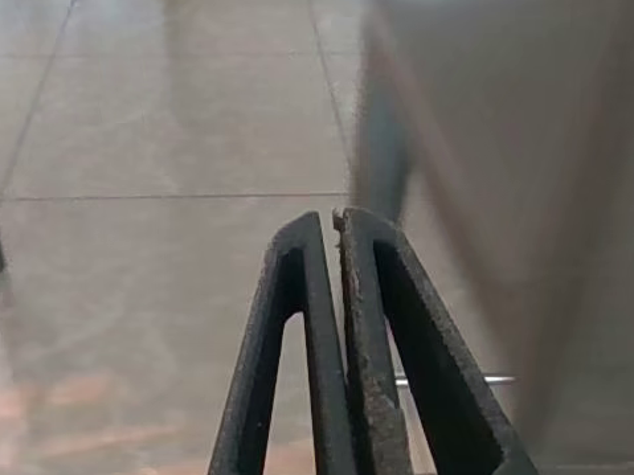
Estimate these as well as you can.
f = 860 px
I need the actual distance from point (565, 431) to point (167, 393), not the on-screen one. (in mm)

821 mm

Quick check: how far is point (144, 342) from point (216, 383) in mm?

Roughly 123 mm.

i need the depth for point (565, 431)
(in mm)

312 mm or so.

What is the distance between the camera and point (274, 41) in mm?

The camera is 2030 mm from point (274, 41).

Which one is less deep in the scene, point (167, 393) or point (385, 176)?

Point (385, 176) sits closer.

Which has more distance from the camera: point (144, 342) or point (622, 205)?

Point (144, 342) sits farther back.

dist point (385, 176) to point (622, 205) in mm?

About 421 mm apart.

